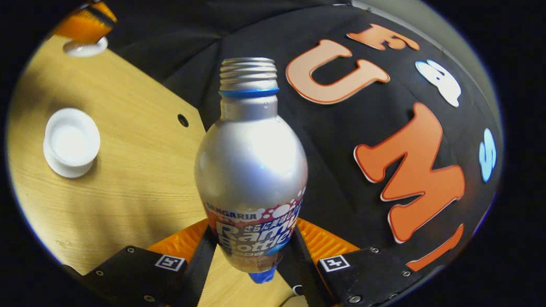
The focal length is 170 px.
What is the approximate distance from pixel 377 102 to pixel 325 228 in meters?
0.375

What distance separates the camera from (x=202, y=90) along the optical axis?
549mm

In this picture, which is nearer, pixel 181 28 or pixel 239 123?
pixel 239 123

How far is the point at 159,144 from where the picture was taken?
32.7cm

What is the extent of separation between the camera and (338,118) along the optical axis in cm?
39.0

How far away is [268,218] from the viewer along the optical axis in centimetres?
8.1

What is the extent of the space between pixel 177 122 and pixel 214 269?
0.458 meters

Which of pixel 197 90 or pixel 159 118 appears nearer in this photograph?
pixel 159 118

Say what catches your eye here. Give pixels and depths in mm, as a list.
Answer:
- bottle (250, 164): 72 mm

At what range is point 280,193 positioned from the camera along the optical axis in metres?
0.076

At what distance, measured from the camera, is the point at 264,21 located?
51.1cm

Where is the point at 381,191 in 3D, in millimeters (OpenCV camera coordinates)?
(252, 100, 316)

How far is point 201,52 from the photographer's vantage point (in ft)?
1.708

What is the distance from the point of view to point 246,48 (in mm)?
517

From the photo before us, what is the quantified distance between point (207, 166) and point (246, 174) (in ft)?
0.068

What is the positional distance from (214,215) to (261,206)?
0.098 ft

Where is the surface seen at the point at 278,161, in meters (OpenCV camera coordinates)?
(0.003, 0.004, 0.076)

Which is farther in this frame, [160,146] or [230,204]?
[160,146]
